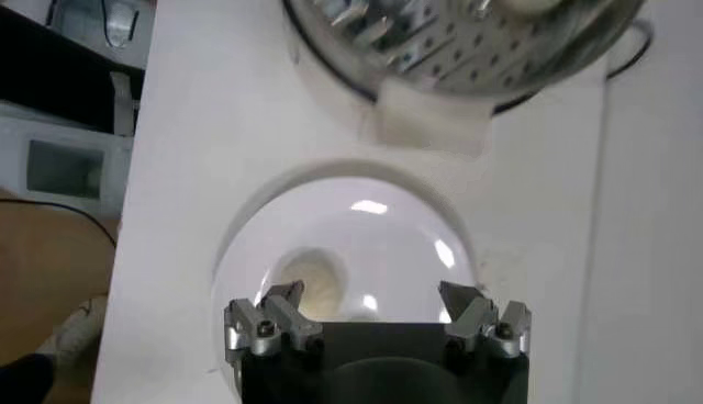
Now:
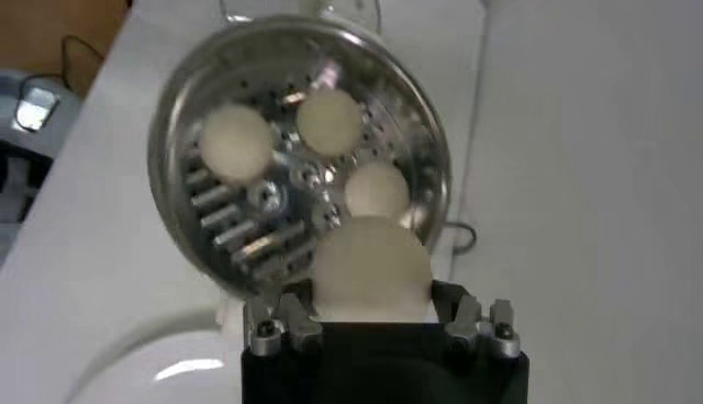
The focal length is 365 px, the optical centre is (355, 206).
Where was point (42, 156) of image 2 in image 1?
[137, 69]
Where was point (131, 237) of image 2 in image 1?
[246, 88]
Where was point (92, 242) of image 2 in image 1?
[210, 96]
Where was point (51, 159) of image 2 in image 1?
[145, 72]
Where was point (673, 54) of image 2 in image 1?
out of view
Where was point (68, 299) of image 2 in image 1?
[201, 155]
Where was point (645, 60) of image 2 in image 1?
out of view
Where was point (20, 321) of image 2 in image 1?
[166, 178]
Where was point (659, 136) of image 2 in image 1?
out of view
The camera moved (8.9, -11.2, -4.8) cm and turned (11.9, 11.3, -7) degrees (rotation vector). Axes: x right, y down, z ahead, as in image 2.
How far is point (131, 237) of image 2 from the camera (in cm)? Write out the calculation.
Match in image 1: (246, 88)
Lens distortion: small
Corrected for the turn = (246, 88) rotated by (-11.9, -11.3, 7) degrees = (181, 145)
Parallax in y = 145 - 237 = -92 px
Pixels from centre = 145 - 206 = -61 px
Depth = (focal length * move down - pixels from centre * move ahead) / parallax = (365 * (-11.2) - (-61) * (-4.8)) / (-92) = (-4088 - 292.8) / (-92) = -4380.8 / (-92) = 47.6 cm
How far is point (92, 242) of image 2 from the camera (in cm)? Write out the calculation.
Match in image 1: (210, 96)
Lens distortion: small
Corrected for the turn = (210, 96) rotated by (-11.9, -11.3, 7) degrees = (139, 146)
Parallax in y = 146 - 242 = -96 px
Pixels from centre = 146 - 206 = -60 px
Depth = (focal length * move down - pixels from centre * move ahead) / parallax = (365 * (-11.2) - (-60) * (-4.8)) / (-96) = (-4088 - 288) / (-96) = -4376 / (-96) = 45.6 cm
